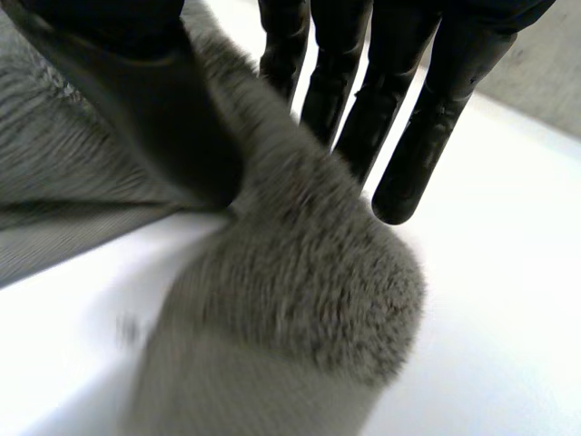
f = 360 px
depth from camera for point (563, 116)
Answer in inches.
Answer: 22.0 in
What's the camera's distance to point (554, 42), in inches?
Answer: 21.1 in
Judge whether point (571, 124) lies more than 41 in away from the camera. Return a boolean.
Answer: false
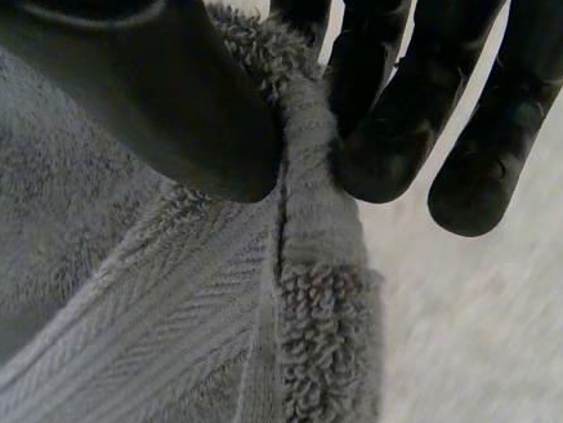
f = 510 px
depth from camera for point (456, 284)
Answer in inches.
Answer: 21.0 in
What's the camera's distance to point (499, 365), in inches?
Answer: 19.8 in
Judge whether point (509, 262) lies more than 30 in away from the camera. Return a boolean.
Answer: false
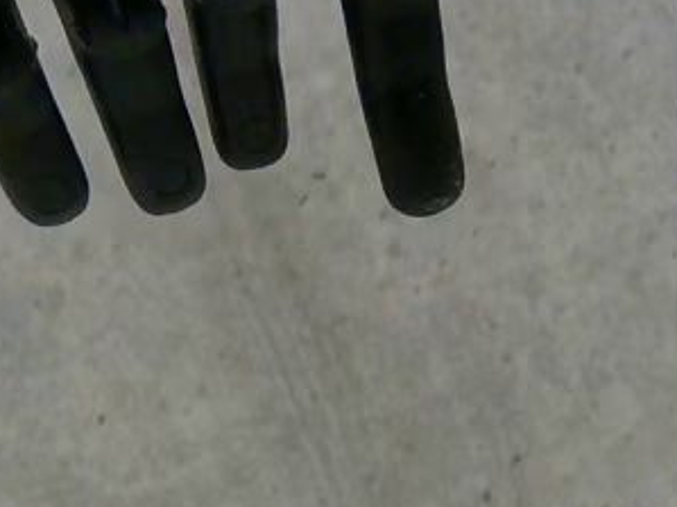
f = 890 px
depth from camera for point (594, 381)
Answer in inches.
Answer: 28.0 in
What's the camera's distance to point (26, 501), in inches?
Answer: 22.0 in
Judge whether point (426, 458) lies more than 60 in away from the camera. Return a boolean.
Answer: false
